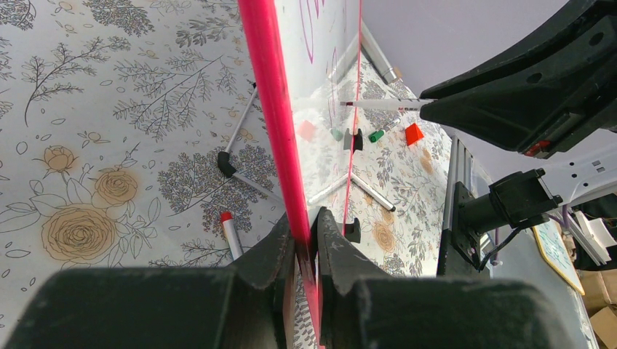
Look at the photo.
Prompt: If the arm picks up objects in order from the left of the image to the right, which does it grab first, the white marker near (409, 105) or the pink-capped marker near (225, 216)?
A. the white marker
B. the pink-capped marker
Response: B

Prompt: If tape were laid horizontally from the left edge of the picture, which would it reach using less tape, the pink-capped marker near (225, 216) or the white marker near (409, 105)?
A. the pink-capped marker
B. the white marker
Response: A

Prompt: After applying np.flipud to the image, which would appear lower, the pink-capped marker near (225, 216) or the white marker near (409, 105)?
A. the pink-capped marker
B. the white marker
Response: B

